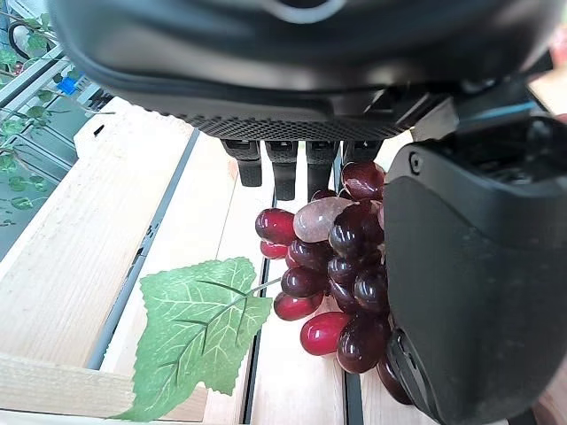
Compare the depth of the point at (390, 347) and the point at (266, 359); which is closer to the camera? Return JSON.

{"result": "point at (390, 347)"}

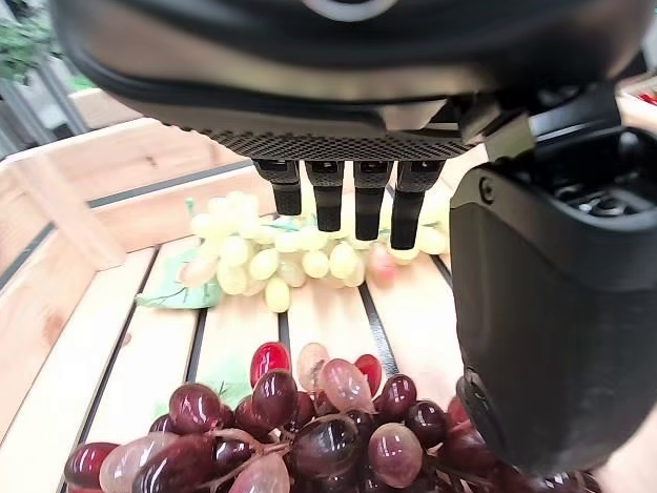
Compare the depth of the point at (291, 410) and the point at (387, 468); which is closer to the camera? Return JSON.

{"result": "point at (387, 468)"}

